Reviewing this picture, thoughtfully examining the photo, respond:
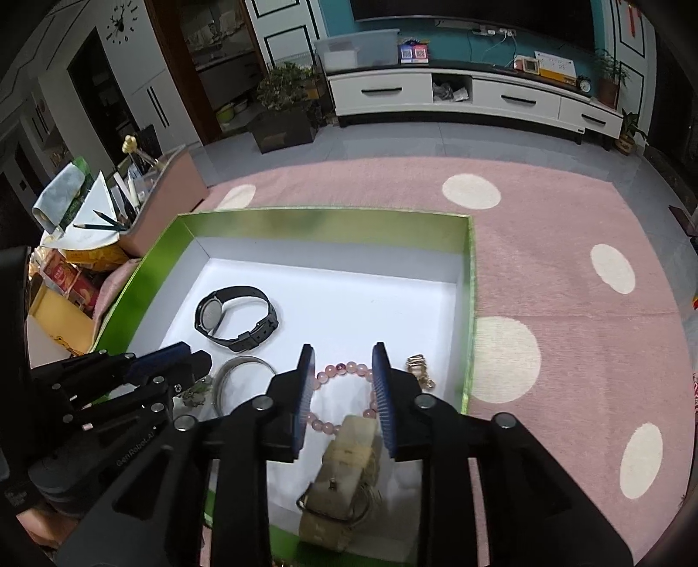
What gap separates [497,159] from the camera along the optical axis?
3.559ft

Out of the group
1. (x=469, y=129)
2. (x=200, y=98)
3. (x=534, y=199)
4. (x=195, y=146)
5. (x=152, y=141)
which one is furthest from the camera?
(x=195, y=146)

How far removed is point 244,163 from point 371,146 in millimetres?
830

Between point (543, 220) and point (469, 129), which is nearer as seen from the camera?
point (543, 220)

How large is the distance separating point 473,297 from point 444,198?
0.196 metres

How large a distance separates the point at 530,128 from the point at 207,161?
2.352m

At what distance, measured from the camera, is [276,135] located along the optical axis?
145.3cm

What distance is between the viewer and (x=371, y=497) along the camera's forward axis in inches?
4.13

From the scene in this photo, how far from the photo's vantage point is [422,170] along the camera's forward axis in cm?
31.6

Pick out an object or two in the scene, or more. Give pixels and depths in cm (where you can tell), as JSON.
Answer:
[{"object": "bead bracelet", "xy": [345, 371]}, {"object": "box", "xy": [469, 305], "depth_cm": 12.3}, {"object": "TV cabinet", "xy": [471, 96], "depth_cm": 116.0}]

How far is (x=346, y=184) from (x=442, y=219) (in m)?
0.196

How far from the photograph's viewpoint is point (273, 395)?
0.087m

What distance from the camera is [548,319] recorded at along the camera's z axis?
0.172 m

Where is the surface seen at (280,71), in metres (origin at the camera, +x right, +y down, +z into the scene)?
(-0.421, -1.370, 1.302)

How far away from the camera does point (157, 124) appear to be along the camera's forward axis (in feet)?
6.139

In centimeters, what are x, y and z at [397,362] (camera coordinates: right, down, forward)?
(3.7, 5.6, 18.2)

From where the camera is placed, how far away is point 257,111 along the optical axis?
7.854 feet

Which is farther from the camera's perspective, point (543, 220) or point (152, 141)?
point (152, 141)
